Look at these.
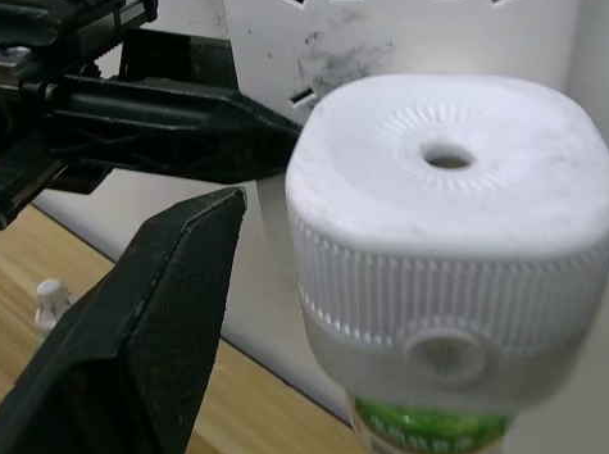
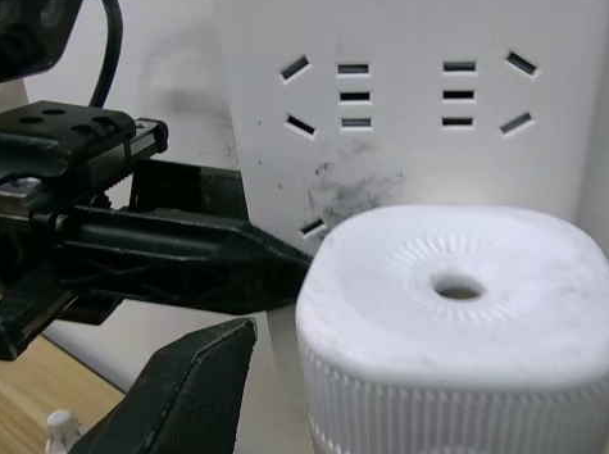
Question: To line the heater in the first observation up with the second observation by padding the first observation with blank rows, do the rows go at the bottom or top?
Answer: top

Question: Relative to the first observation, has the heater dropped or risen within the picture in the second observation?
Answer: dropped

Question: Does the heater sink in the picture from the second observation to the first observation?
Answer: no

